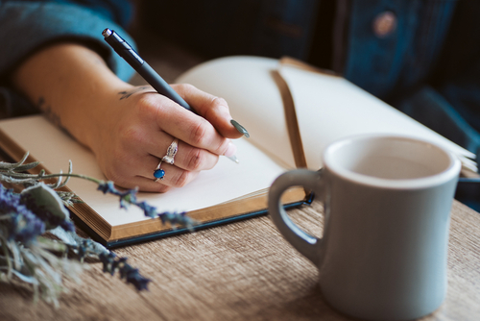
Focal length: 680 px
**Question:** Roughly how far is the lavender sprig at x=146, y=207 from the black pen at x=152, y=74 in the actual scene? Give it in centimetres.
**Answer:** 13.1 cm

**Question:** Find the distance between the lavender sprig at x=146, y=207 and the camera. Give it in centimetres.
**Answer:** 41.8 cm

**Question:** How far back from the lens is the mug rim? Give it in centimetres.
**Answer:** 38.7 cm

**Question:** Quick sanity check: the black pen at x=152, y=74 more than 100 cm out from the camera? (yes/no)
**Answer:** no

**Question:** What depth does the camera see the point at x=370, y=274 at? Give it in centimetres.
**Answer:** 40.4 cm

